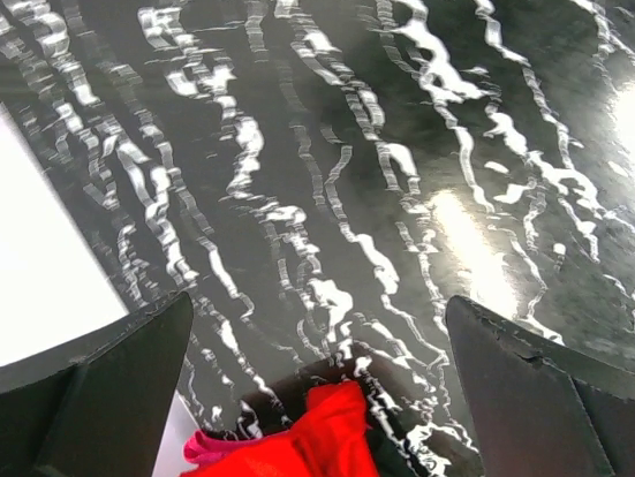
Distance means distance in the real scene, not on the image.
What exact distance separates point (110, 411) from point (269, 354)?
33.3cm

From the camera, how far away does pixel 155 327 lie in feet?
0.398

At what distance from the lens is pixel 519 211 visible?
0.297m

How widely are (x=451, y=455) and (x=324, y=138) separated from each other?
0.283 metres

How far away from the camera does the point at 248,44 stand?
0.343 m

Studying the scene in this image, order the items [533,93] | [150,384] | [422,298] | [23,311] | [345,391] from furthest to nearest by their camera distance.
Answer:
1. [23,311]
2. [345,391]
3. [422,298]
4. [533,93]
5. [150,384]

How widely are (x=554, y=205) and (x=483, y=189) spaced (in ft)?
0.150

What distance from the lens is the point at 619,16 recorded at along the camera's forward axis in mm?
247

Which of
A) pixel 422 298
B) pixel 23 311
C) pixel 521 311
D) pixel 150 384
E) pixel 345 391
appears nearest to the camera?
pixel 150 384

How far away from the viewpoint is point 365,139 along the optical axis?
32.7cm

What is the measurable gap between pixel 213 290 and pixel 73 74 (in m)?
0.243

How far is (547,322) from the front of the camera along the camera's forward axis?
310mm

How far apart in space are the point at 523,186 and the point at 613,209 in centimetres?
5.4

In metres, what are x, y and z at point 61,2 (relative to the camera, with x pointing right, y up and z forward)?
(-0.229, 0.211, 0.405)

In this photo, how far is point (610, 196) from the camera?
0.897 ft

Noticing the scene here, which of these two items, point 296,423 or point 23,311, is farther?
point 23,311

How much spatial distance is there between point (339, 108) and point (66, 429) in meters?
0.285

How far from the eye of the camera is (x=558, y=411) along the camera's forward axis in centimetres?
8.0

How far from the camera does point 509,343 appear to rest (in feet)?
0.338

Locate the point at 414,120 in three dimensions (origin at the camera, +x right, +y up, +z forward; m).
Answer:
(0.067, 0.081, 0.309)

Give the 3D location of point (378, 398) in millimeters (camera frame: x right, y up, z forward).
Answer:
(53, -139, 387)

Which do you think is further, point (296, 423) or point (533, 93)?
point (296, 423)

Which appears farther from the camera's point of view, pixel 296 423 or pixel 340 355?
pixel 340 355
